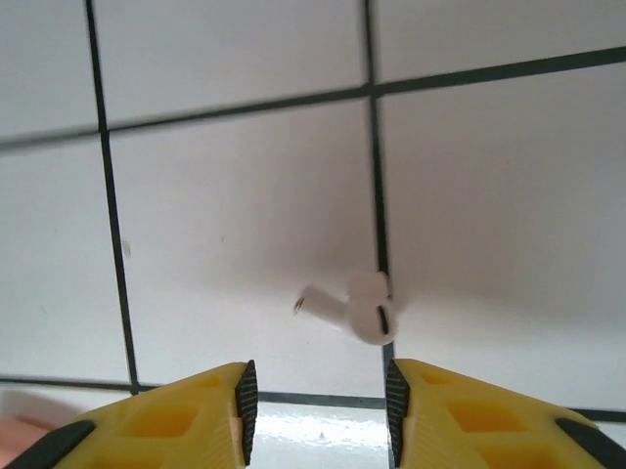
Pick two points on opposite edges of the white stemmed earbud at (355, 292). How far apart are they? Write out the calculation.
True size ≈ 2.1 cm
Endpoints: (341, 328), (365, 271)
Apparent size = √((365 − 341)² + (328 − 271)²) = 62 px
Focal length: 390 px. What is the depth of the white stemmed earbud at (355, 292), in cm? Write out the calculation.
Depth = focal length × true size ÷ apparent size = 390 × 2.1 ÷ 62 = 13.2 cm
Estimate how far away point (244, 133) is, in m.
0.129
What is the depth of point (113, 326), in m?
0.151
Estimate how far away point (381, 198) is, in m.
0.120
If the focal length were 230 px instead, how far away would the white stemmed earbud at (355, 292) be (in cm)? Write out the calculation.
Depth = focal length × true size ÷ apparent size = 230 × 2.1 ÷ 62 = 7.8 cm
